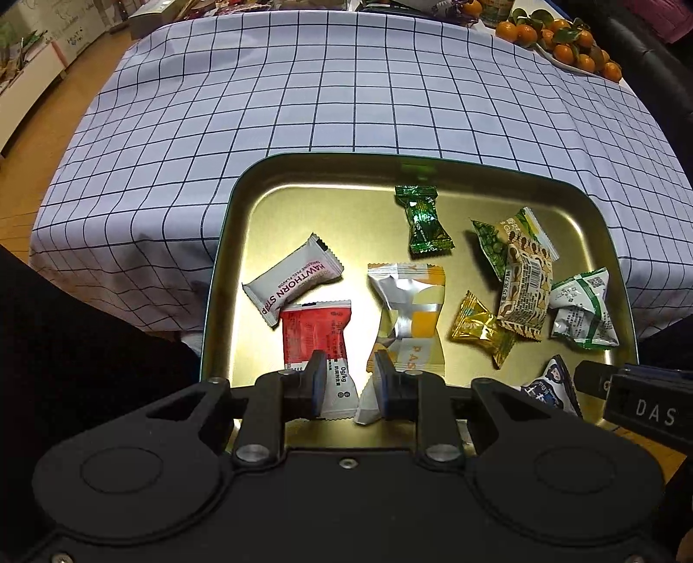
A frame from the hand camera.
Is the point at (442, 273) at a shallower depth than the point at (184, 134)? yep
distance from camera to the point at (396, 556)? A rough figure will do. Looks like 4 centimetres.
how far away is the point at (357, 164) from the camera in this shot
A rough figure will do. 23 centimetres or so.
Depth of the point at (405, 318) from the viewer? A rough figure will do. Depth: 20 centimetres.
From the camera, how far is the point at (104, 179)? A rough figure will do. Roughly 28 centimetres.
